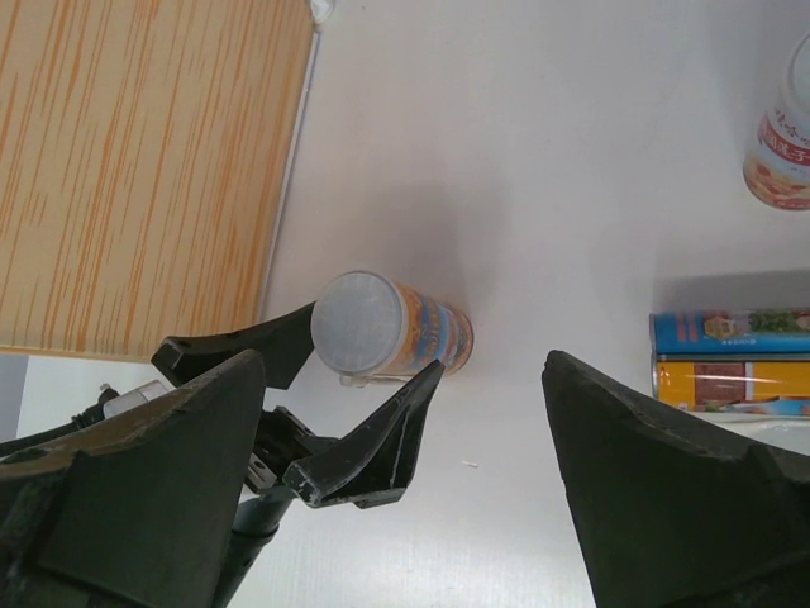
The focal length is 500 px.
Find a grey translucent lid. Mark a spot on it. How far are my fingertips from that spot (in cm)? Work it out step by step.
Where the fingertips would meet: at (402, 360), depth ≈ 14.9 cm
Grey translucent lid: at (358, 310), depth ≈ 30.3 cm
Forward = object depth - fingertip depth = 30.3 - 14.9 = 15.4 cm
Right of the fingertips ≈ -2.9 cm
Down from the fingertips ≈ -1.2 cm
Straight-line distance = sqrt(forward^2 + right^2 + down^2) = sqrt(15.4^2 + (-2.9)^2 + (-1.2)^2) = 15.7 cm
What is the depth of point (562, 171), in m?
0.406
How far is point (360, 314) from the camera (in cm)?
30.3
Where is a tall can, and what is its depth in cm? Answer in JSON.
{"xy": [777, 158], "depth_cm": 28.8}
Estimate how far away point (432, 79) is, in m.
0.473
